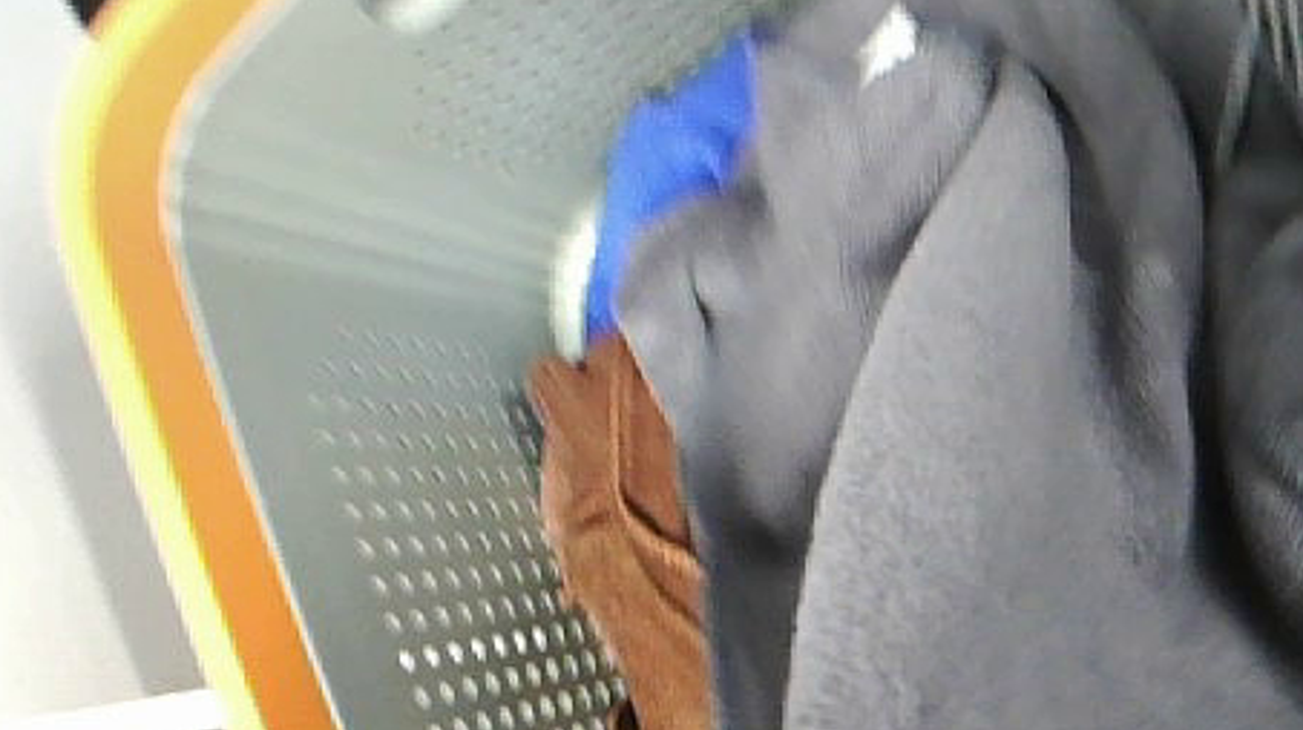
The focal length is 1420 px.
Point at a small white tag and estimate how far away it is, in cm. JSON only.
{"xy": [884, 47], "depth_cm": 34.4}
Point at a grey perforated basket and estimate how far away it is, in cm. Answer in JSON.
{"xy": [363, 449], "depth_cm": 38.5}
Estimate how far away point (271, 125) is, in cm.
35.3
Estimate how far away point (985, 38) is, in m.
0.336
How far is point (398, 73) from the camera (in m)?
0.364
